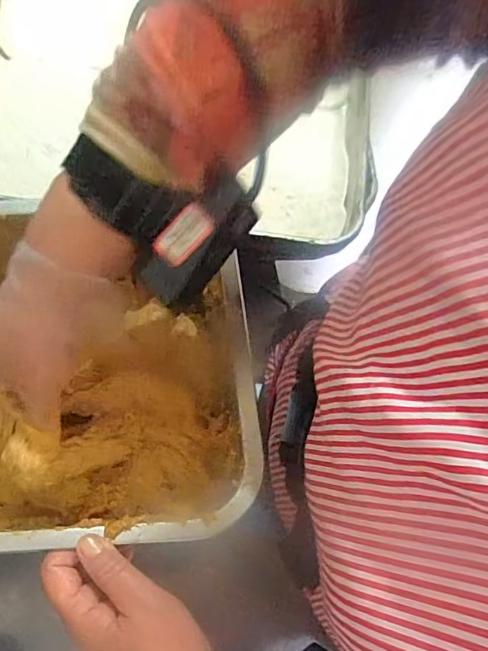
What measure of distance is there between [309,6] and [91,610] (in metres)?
0.30

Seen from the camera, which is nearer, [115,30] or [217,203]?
[217,203]

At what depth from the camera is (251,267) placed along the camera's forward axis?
50.6 cm

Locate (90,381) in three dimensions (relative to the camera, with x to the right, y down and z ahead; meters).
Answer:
(-0.117, 0.046, 0.351)

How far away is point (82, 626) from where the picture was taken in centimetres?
22.0

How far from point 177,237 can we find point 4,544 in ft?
0.65

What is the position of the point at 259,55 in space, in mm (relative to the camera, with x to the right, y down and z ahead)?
(1, -111, 260)

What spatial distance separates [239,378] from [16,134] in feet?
1.20

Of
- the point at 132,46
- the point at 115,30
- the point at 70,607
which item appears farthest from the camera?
the point at 115,30

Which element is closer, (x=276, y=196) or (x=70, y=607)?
(x=70, y=607)

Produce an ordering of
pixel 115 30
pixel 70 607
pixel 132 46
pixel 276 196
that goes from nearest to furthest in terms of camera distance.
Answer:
pixel 70 607, pixel 132 46, pixel 276 196, pixel 115 30

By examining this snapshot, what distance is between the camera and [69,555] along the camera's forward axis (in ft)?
0.81

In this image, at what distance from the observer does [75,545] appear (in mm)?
252

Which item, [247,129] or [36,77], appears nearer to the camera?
[247,129]

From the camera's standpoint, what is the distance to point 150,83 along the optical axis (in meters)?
0.25

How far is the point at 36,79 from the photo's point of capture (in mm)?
561

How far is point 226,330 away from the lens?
0.41m

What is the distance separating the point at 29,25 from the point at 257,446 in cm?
53.3

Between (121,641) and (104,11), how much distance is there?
67.8cm

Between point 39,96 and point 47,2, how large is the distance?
5.45 inches

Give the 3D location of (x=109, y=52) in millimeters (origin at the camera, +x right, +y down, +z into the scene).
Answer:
(-162, -284, 618)

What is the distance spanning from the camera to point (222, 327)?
41.2 centimetres

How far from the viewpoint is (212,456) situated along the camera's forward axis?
1.128 feet
